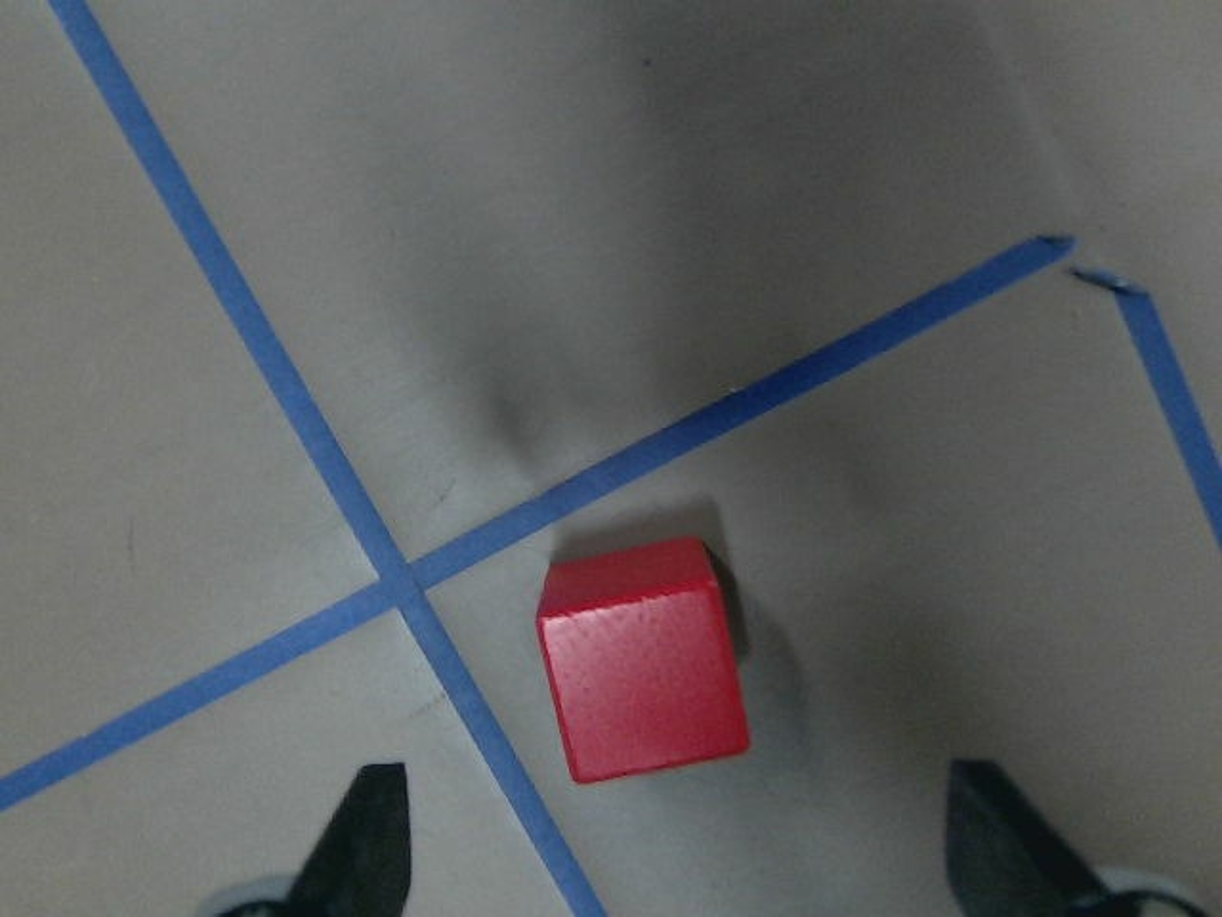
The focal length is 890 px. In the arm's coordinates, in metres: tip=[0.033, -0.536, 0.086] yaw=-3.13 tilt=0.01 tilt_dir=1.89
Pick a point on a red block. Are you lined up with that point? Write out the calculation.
Red block: at (634, 631)
Spot straight below the gripper: (665, 653)
Error right in the image ≈ -0.008 m
Error up in the image ≈ 0.006 m
Image right, in the arm's axes = (cos(yaw), sin(yaw)) = (cos(-3.13), sin(-3.13)) = (-1.000, -0.012)
Image up, in the arm's axes = (-sin(yaw), cos(yaw)) = (0.012, -1.000)
Move = error right * image right + error up * image up = -0.008 * (-1.000, -0.012) + 0.006 * (0.012, -1.000) = (0.008, -0.006) m
Goal = tip + move = (0.033, -0.536) + (0.008, -0.006) = (0.041, -0.542) m
Length of the move = sqrt(0.008^2 + (-0.006)^2) = 0.010 m
Lined up (within 0.02 m)? 0.010 < 0.02, so yes
